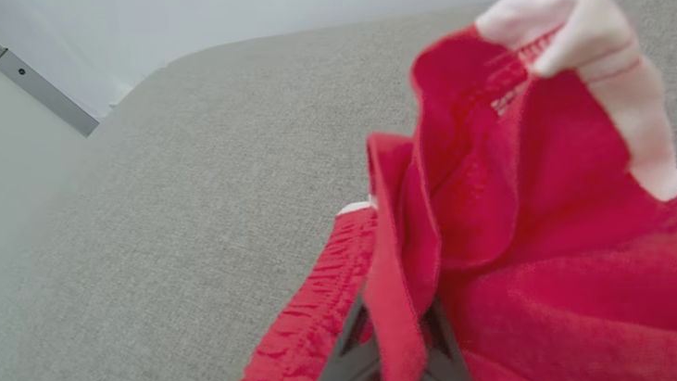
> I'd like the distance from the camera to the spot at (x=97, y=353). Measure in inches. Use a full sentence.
The z-distance from the camera to the spot at (x=97, y=353) is 10.8 inches.
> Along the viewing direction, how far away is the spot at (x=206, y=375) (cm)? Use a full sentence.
In camera coordinates, the spot at (x=206, y=375) has a depth of 21.7 centimetres.
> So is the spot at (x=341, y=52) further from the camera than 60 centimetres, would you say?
nope
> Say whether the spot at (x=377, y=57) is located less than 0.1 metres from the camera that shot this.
nope
